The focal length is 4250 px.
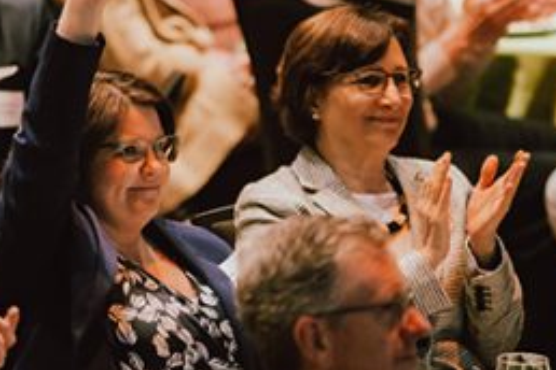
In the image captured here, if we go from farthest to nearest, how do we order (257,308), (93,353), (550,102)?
(550,102), (93,353), (257,308)

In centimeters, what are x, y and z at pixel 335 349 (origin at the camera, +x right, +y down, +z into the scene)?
(8, 22, 571)

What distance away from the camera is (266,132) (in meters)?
11.1

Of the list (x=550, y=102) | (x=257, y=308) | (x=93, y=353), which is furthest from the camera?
(x=550, y=102)

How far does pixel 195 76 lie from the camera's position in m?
12.0

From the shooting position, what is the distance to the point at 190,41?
12.1 meters

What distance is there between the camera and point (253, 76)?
11.3 metres

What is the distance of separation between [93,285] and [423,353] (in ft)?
3.03

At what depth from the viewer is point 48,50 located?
23.4 ft

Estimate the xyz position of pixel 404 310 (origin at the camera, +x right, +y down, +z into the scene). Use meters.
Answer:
(0.17, 0.17, 5.83)

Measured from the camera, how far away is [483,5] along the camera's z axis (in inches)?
447

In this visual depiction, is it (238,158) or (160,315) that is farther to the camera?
(238,158)

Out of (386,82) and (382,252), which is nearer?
(382,252)

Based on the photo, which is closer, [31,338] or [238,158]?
[31,338]

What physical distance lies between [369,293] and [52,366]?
58.5 inches

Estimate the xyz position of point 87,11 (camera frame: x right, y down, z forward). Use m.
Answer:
(-0.32, -0.29, 7.22)

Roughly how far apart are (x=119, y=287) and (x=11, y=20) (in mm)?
2715

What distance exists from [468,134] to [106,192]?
14.9 ft

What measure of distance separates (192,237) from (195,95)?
161 inches

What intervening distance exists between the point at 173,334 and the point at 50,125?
0.48 meters

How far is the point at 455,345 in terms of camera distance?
321 inches

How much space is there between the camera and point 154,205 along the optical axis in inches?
296

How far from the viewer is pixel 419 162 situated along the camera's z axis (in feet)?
27.7
